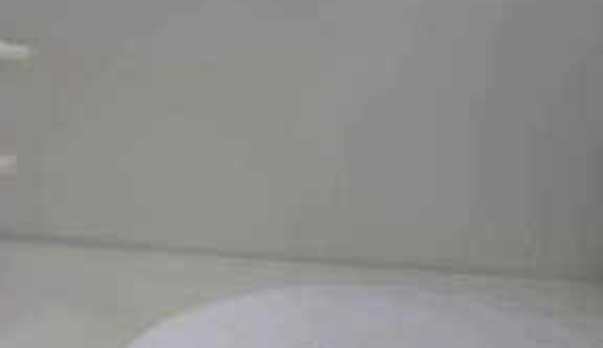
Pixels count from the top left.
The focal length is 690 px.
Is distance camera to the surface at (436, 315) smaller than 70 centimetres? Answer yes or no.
Yes.
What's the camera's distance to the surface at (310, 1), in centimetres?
67.5
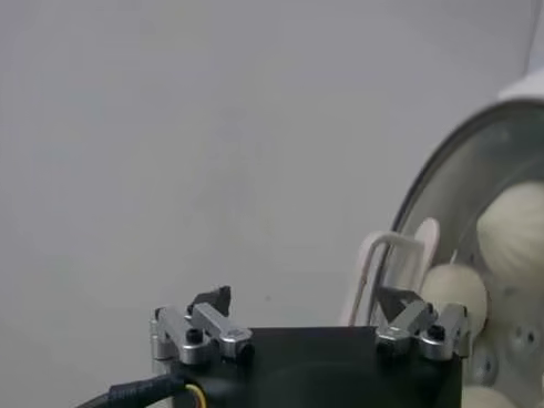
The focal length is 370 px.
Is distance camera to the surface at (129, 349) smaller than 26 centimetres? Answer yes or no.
No.
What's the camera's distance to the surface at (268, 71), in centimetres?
58.9
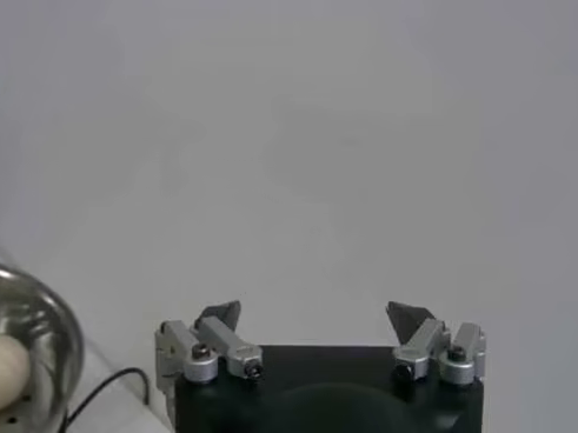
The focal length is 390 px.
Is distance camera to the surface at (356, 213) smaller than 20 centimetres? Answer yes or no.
No.
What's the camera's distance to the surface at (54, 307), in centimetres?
36.0
